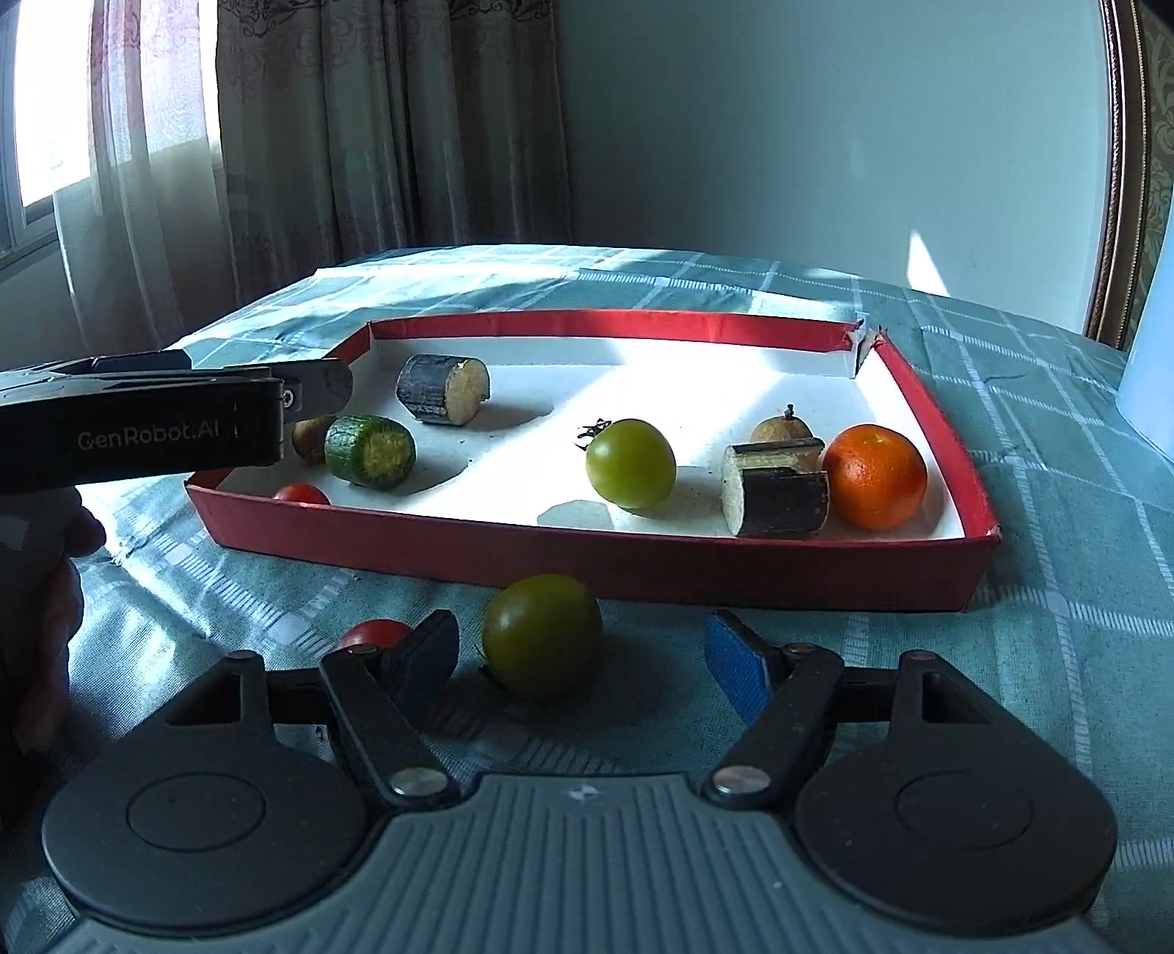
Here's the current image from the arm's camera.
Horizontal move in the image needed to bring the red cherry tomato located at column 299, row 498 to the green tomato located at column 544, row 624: right.
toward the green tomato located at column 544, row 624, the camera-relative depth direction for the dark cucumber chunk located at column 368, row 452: closer
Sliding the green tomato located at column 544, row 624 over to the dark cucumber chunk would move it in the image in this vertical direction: up.
